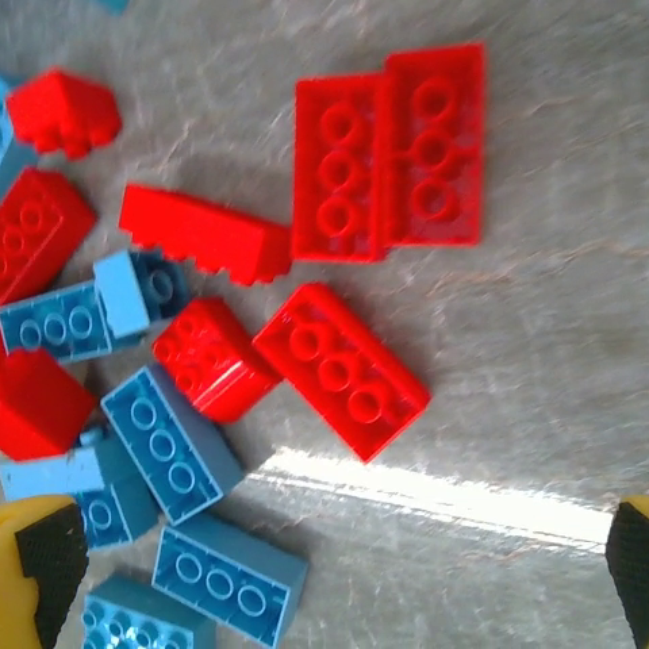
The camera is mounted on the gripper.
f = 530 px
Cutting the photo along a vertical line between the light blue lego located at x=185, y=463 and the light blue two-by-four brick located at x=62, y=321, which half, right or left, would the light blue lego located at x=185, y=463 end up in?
right

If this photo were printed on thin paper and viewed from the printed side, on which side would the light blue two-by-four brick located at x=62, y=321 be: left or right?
left

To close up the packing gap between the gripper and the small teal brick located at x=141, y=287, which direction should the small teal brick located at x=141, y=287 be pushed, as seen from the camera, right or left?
right

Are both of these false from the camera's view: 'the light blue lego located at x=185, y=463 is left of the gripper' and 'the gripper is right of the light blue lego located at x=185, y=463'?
no

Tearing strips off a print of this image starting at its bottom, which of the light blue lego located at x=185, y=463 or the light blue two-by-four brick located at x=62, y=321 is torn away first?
the light blue lego

